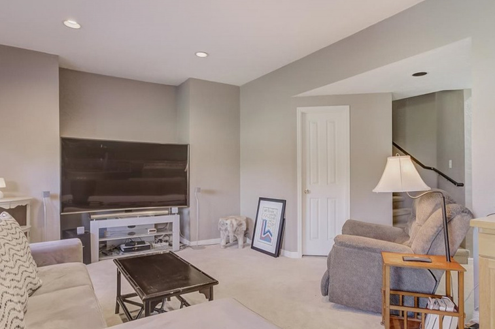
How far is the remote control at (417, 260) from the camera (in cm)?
200.6
